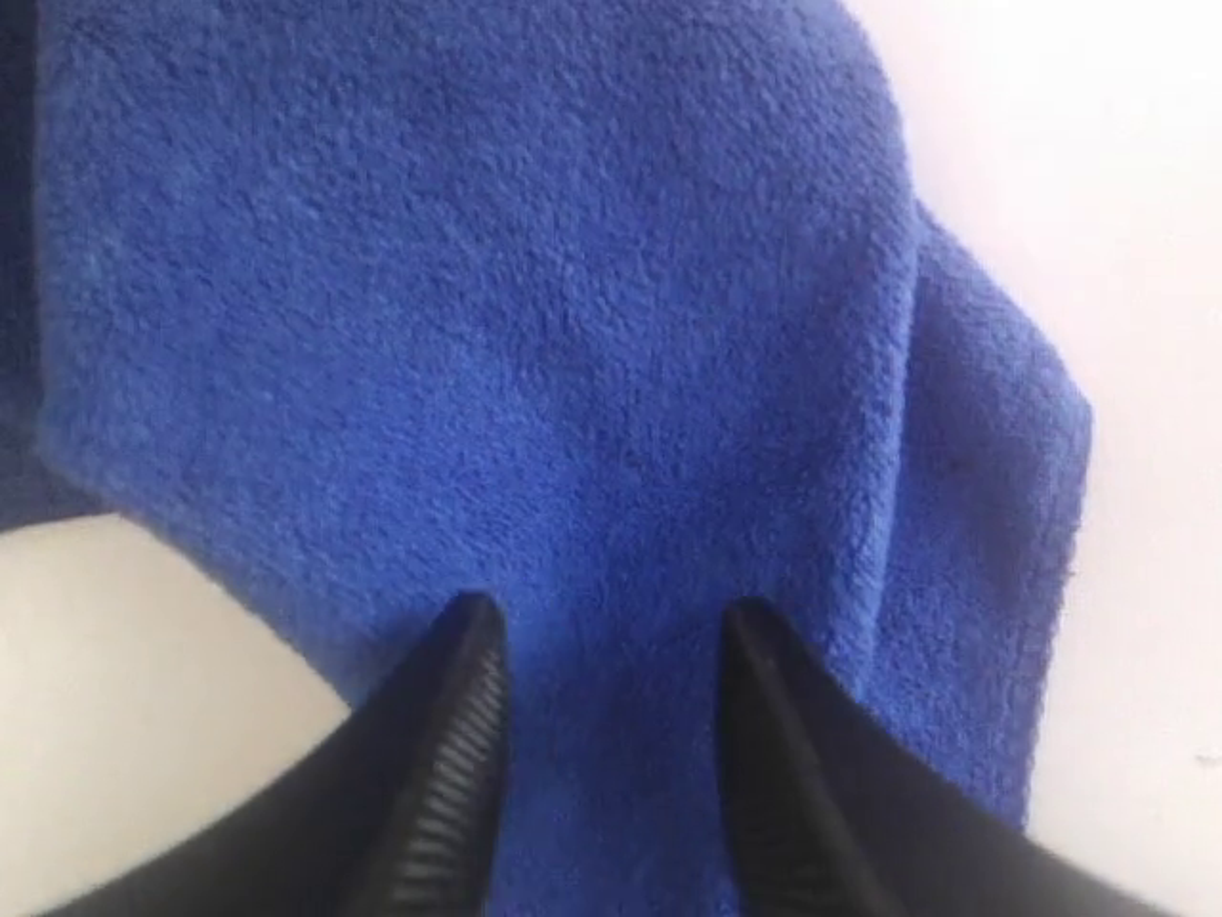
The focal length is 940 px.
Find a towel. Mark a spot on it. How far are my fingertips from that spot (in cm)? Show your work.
Where the fingertips would meet: pixel (604, 666), depth ≈ 12.0 cm
Towel: pixel (575, 287), depth ≈ 12.6 cm
Forward = object depth - fingertip depth = 12.6 - 12.0 = 0.6 cm
Right of the fingertips ≈ -0.4 cm
Down from the fingertips ≈ -4.9 cm
Distance = √(forward² + right² + down²) = √(0.6² + (-0.4)² + (-4.9)²) = 5.0 cm
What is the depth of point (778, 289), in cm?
12.4
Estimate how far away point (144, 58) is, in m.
0.120
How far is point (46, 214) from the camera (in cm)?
12.3
